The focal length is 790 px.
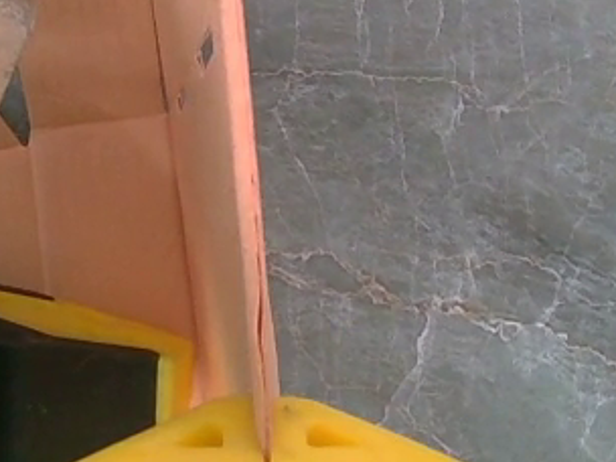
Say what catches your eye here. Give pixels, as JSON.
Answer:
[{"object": "box", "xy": [207, 41]}]

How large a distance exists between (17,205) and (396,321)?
0.352 feet

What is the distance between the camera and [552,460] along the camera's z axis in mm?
233

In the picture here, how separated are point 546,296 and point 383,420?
0.06 m

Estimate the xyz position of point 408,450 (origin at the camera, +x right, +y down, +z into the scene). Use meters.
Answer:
(0.010, 0.021, 0.080)

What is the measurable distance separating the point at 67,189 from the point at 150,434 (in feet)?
0.46

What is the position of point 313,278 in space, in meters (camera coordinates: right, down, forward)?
(0.001, 0.013, 0.222)

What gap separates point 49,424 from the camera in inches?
5.77

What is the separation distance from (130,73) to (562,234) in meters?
0.13

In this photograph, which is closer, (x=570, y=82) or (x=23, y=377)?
(x=23, y=377)

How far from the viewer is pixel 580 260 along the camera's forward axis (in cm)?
23.7

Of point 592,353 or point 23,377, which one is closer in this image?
point 23,377

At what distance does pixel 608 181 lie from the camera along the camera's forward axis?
240 mm

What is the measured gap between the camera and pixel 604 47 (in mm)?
242

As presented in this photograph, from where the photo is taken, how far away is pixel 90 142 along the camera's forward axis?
0.21 meters

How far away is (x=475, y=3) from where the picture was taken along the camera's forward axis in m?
0.23

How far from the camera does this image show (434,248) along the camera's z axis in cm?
22.9

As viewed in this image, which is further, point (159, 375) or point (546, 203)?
point (546, 203)
